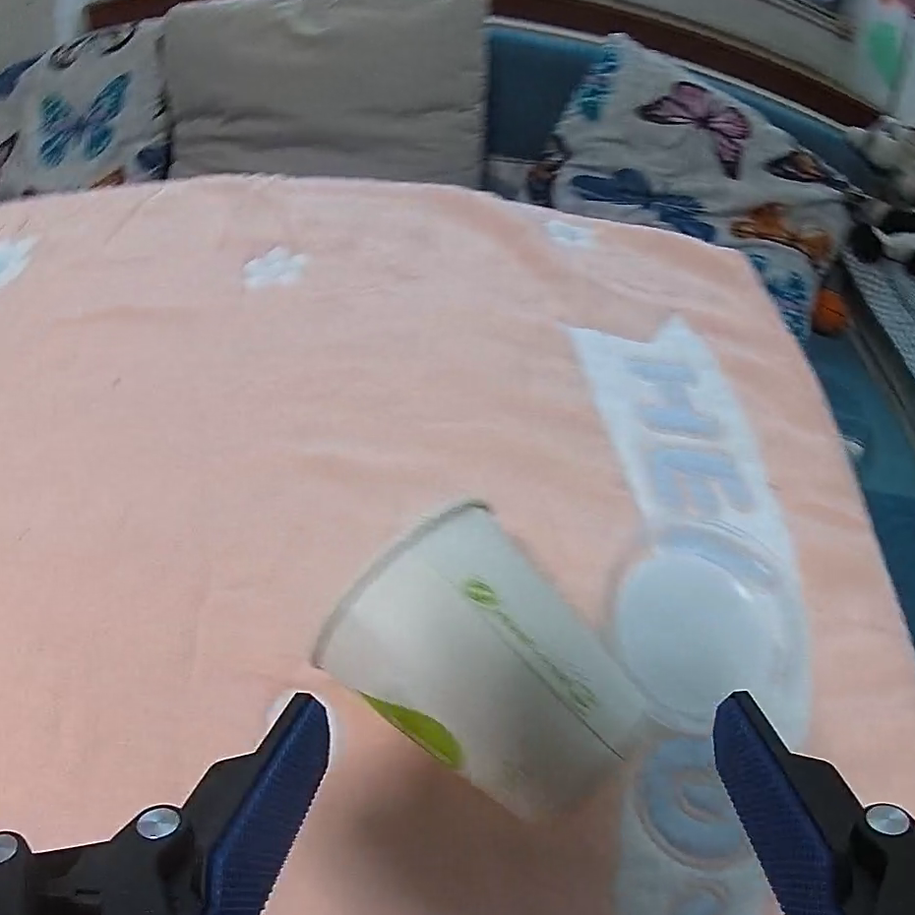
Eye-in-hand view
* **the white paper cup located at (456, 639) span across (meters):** 0.057
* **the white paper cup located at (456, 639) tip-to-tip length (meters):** 0.082
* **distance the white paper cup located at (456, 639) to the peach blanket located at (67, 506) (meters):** 0.191
